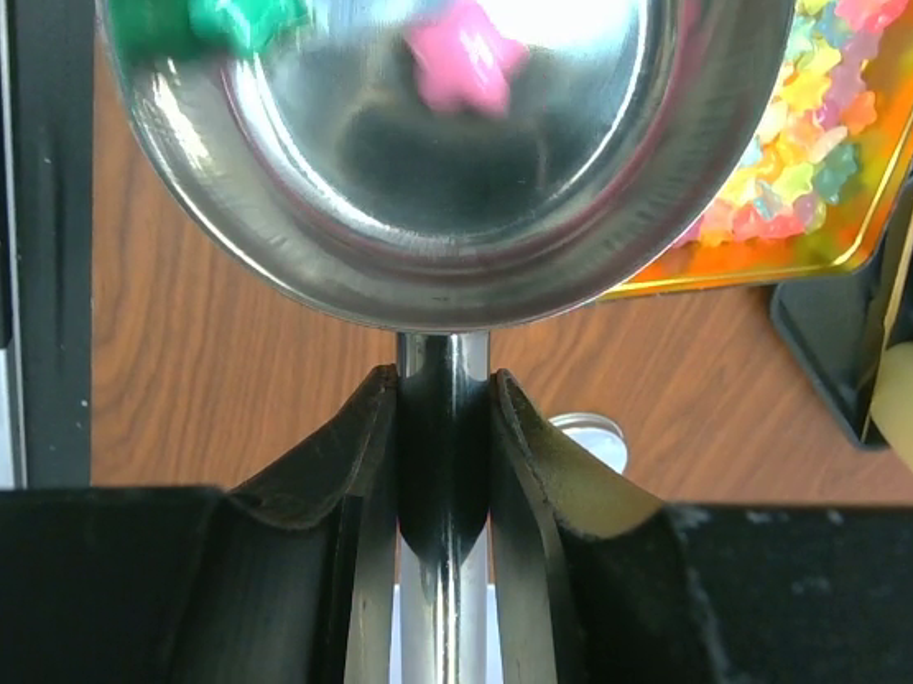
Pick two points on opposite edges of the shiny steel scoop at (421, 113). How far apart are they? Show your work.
True size ≈ 10.9 cm
Edge pixels: (130, 113), (760, 113)
Apparent size = 760 - 130 = 630 px
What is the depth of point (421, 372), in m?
0.118
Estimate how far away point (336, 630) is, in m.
0.052
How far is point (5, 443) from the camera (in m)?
0.347
